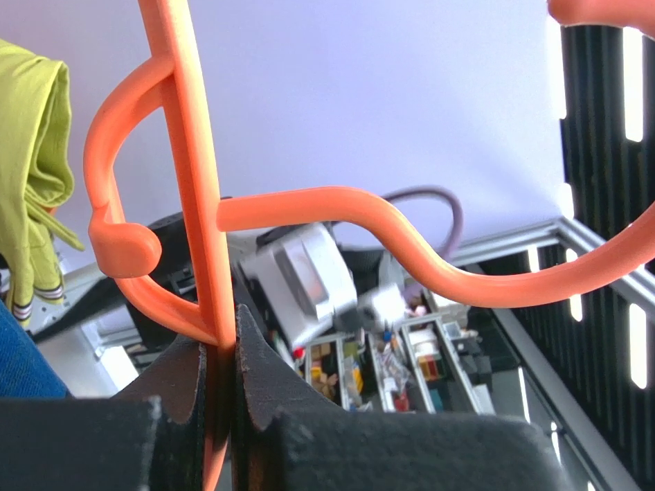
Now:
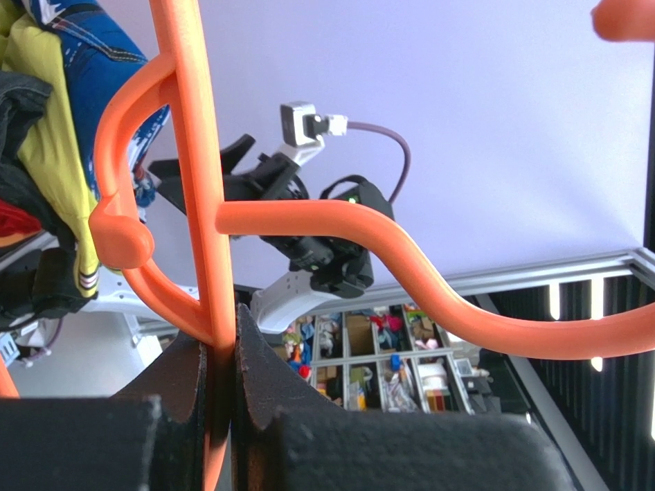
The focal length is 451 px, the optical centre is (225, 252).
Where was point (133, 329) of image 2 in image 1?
[94, 343]
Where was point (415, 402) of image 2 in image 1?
[408, 369]
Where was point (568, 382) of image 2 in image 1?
[553, 335]
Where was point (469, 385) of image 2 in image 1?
[459, 347]
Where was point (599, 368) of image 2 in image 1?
[580, 318]
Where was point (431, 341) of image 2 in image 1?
[419, 308]
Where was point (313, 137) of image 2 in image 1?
hidden
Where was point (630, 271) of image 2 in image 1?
[557, 240]
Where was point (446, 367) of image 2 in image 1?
[436, 332]
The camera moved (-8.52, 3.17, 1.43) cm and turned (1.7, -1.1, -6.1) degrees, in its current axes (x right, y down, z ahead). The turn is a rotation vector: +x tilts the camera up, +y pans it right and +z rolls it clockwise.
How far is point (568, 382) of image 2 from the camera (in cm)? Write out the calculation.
Match in image 1: (553, 335)
Lens distortion: small
With the camera's turn undone = (553, 335) rotated by (-1.7, 1.1, 6.1) degrees = (557, 386)
Shift in x = 557 - 568 = -11 px
Pixels from centre = 557 - 225 = 332 px
Depth = (focal length * move right - pixels from centre * move ahead) / shift = (451 * (-8.52) - 332 * 1.43) / (-11) = (-3842.52 - 474.76) / (-11) = -4317.28 / (-11) = 392.5 cm
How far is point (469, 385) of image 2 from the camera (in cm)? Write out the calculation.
Match in image 1: (459, 347)
Lens distortion: small
With the camera's turn undone = (459, 347) rotated by (-1.7, 1.1, 6.1) degrees = (460, 387)
Shift in x = 460 - 469 = -9 px, too small to triangulate
Depth ≈ 448.9 cm
